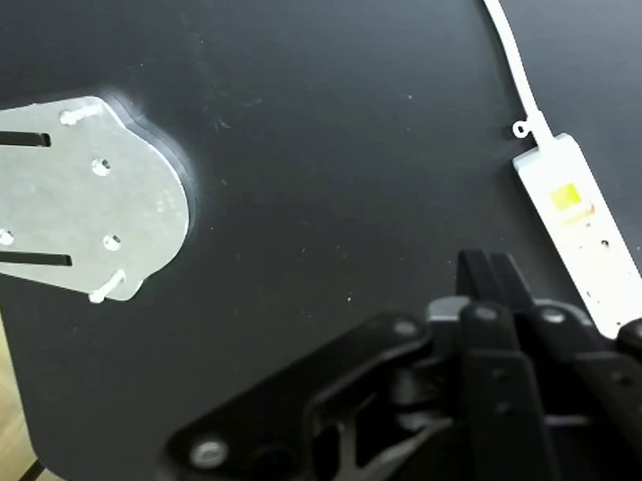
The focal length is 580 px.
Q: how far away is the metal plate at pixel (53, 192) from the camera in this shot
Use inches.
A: 21.5 inches or so.
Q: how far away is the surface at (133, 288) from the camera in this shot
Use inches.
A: 22.8 inches or so.
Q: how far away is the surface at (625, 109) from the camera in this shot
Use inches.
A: 17.5 inches or so.
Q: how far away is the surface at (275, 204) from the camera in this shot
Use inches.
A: 20.9 inches or so.
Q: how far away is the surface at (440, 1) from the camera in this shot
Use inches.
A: 17.3 inches or so.
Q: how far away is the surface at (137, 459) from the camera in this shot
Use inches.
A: 26.5 inches or so.
